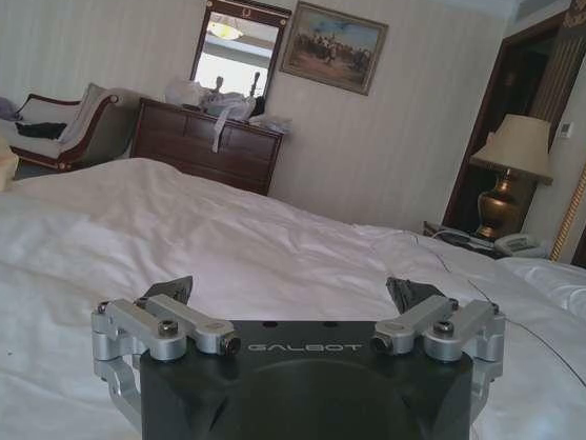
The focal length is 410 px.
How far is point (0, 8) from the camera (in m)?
3.748
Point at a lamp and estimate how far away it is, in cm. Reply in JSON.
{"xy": [510, 171], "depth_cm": 228.1}
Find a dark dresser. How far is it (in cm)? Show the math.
Location: (207, 150)
Endpoints: (137, 125), (274, 165)
Apparent size = √((274 − 137)² + (165 − 125)²) = 143 px
Physical size ≈ 114.7 cm
Distance = focal length × physical size ÷ apparent size = 410 × 114.7 ÷ 143 = 328.9 cm
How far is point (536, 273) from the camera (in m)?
1.562
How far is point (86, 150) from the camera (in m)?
3.111
